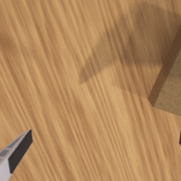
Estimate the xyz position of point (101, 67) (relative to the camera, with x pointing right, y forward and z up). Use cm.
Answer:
(1.2, 19.8, 2.5)

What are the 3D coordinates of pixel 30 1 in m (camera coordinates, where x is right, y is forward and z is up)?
(-0.058, 0.185, 0.087)

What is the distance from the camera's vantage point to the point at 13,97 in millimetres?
215

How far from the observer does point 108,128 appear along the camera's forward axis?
0.218m

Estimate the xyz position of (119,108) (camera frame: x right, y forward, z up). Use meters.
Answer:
(0.033, 0.210, -0.020)

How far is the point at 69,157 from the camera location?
23.2 cm

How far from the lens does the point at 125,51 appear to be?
0.192 metres

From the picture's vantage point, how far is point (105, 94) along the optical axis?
20.6 cm

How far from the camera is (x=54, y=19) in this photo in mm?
188

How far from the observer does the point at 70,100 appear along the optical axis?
0.211m

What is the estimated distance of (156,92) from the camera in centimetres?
18.4

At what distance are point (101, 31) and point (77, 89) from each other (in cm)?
6.6

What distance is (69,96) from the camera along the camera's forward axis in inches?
8.27
